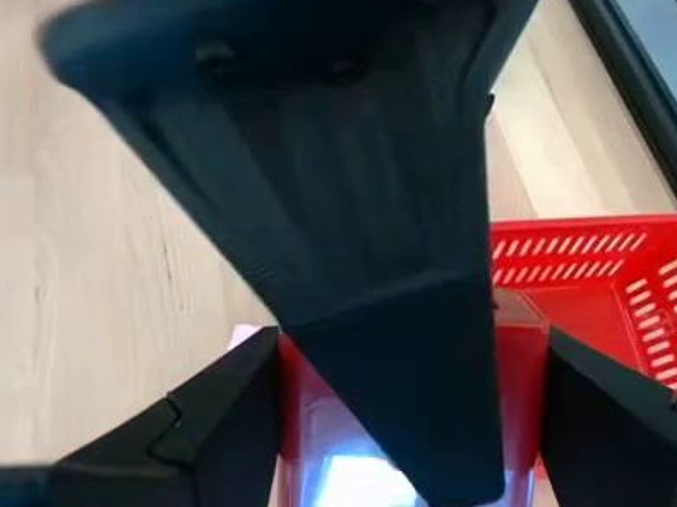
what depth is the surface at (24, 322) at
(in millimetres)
About 278 mm.

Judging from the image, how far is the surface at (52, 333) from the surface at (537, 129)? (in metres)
About 0.310 m.

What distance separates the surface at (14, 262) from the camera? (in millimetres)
About 291 mm.

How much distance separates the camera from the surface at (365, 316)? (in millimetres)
About 70 mm.

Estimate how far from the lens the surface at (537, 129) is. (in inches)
About 14.3 in.

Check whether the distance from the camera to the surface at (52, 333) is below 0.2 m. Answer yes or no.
No.

